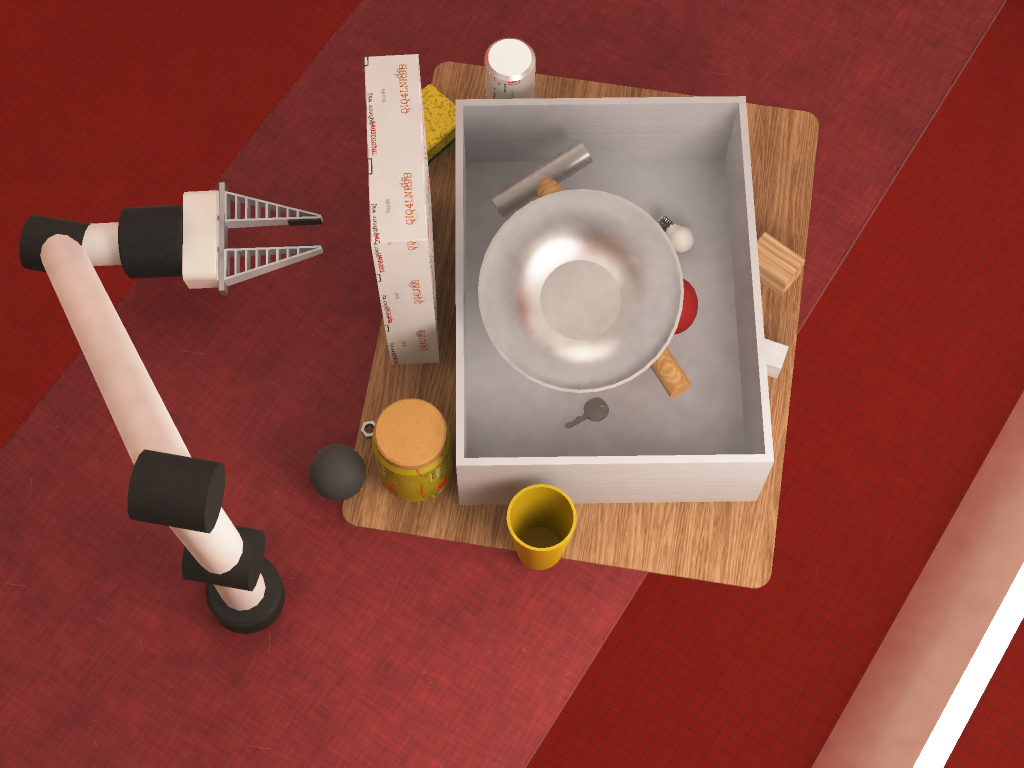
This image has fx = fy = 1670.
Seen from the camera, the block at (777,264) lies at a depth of 5.7 ft.
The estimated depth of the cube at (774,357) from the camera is 5.6 ft.
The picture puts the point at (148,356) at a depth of 5.7 ft.
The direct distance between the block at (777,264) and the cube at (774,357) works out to 0.3 ft.
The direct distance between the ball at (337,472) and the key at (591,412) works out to 0.9 ft.
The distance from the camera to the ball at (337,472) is 5.4 ft.
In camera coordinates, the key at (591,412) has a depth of 5.6 ft.
